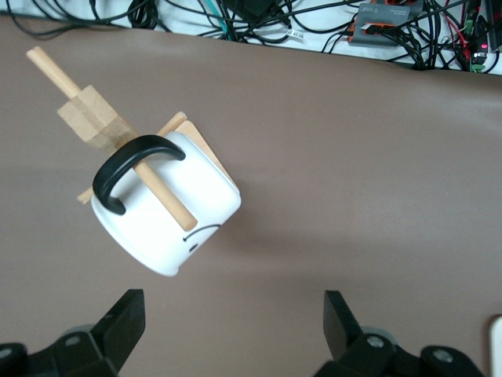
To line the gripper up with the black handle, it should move 5.9 centimetres to the left and 8.9 centimetres up.
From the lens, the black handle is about 19.5 centimetres away.
